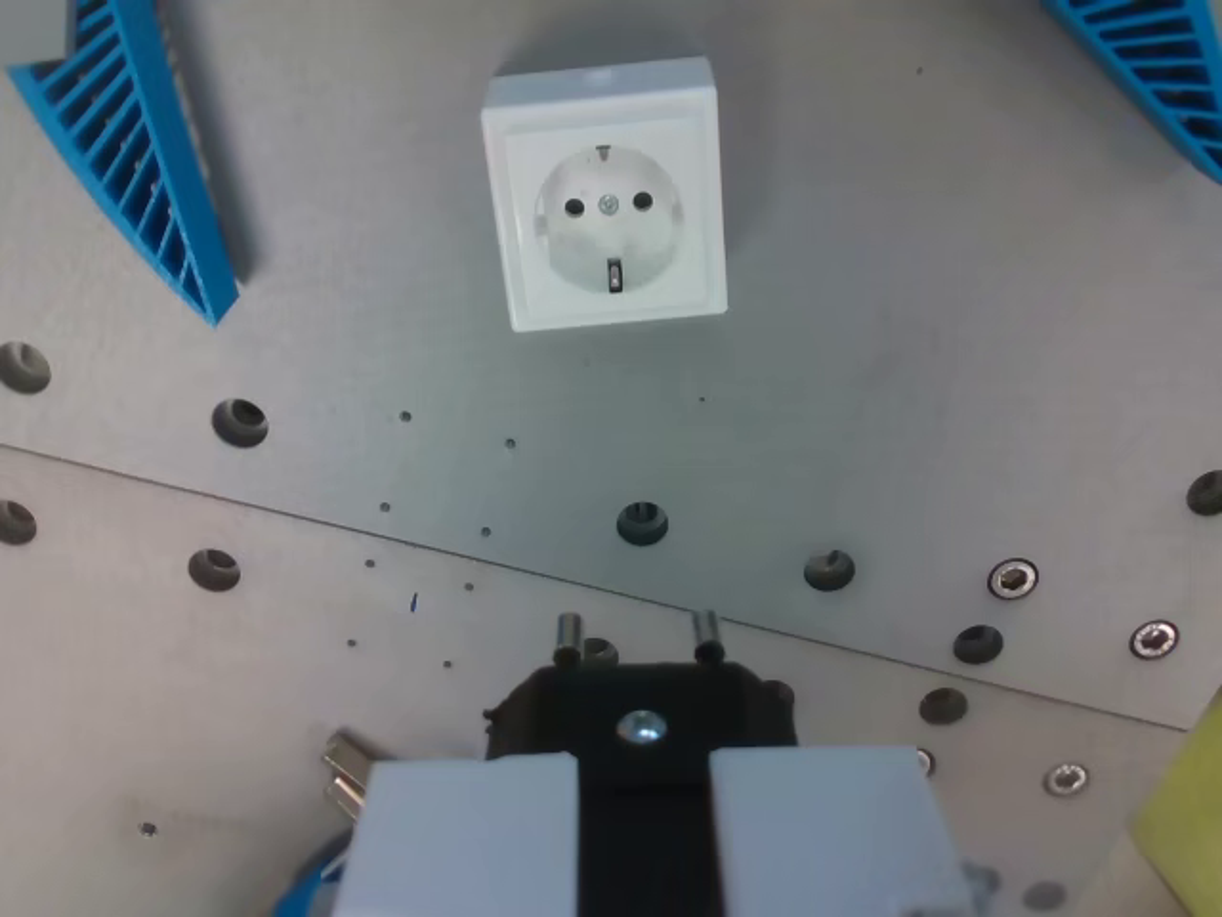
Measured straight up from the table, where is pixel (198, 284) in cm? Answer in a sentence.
Pixel (198, 284) is 3.1 centimeters above the table.
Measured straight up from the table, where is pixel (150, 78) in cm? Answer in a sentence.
Measured up from the table, pixel (150, 78) is at 2.3 centimeters.
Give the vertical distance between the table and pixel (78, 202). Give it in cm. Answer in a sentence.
Relative to the table, the height of pixel (78, 202) is 0.0 centimeters.
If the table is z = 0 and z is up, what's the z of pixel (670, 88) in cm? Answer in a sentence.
Measured up from the table, pixel (670, 88) is at 4.1 centimeters.
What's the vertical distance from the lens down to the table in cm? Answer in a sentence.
The camera is 35.2 centimeters above the table.
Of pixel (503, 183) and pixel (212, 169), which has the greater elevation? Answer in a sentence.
Of pixel (503, 183) and pixel (212, 169), pixel (503, 183) is higher.
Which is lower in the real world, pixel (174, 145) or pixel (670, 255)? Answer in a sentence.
Of pixel (174, 145) and pixel (670, 255), pixel (174, 145) is lower.
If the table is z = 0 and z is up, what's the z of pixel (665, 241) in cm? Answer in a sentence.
Relative to the table, the height of pixel (665, 241) is 4.1 centimeters.
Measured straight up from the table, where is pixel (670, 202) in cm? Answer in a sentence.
Relative to the table, the height of pixel (670, 202) is 4.1 centimeters.
